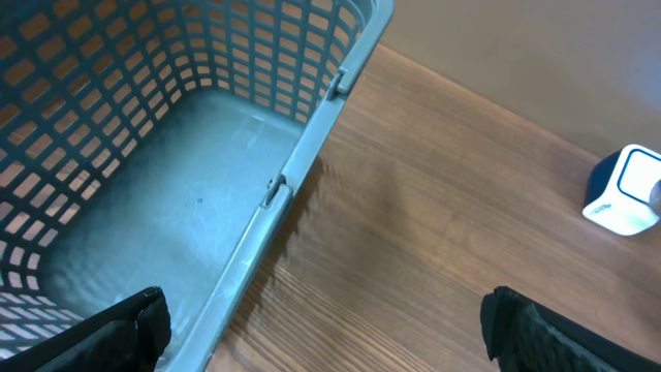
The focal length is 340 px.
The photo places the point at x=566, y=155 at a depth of 63.5 cm.
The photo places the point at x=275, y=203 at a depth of 19.2 cm.
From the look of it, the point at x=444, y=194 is 55.5 cm from the camera.
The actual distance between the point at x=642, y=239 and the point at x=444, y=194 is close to 35.6 cm.
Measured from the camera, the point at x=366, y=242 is 49.5 cm away.
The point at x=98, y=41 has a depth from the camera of 36.7 cm.
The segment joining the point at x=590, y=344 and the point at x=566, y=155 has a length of 70.4 cm.
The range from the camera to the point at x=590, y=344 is 6.3 cm.
